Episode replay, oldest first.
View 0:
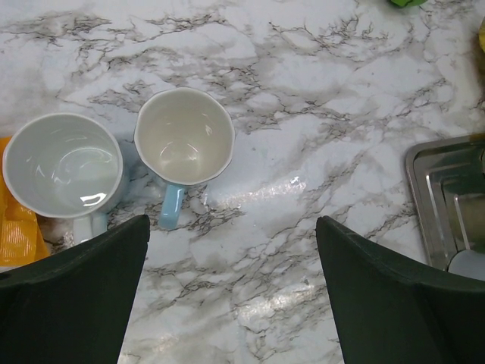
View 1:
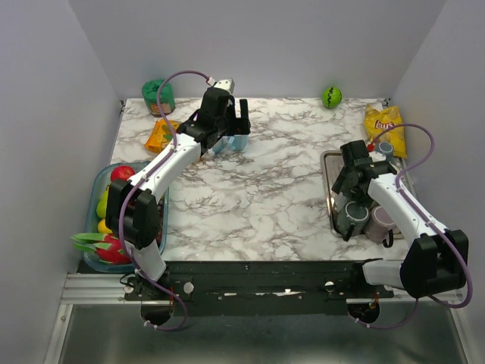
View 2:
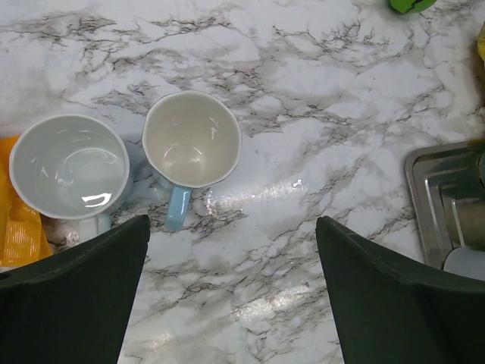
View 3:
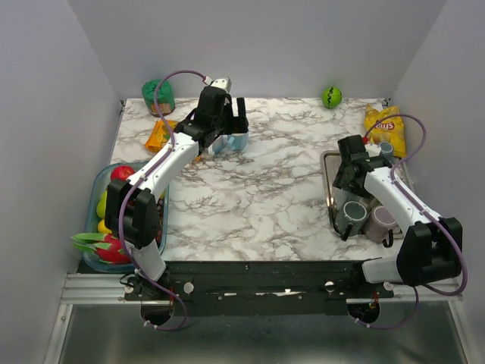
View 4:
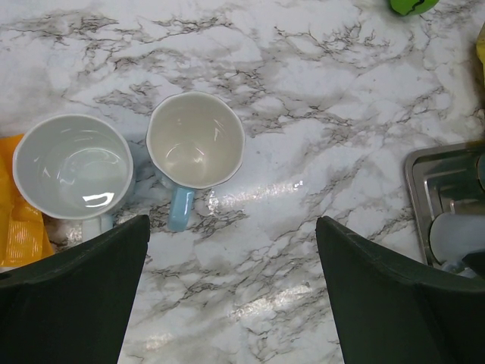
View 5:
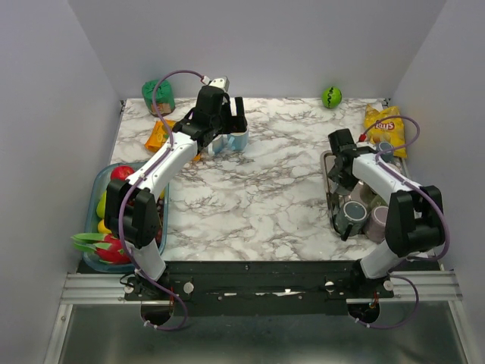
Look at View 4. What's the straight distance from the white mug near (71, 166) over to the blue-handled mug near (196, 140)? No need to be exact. 14 cm
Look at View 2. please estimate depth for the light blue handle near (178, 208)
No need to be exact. 25 cm
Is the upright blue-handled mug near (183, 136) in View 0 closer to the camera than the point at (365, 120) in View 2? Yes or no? yes
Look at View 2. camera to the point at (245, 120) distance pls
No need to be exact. 38 cm
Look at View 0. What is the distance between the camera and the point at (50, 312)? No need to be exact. 7 cm
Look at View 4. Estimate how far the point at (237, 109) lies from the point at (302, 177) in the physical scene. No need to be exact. 12 cm
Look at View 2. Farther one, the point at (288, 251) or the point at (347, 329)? the point at (288, 251)
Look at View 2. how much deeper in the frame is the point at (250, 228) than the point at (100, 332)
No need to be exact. 27 cm
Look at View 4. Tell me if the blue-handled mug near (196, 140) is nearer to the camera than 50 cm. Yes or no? yes
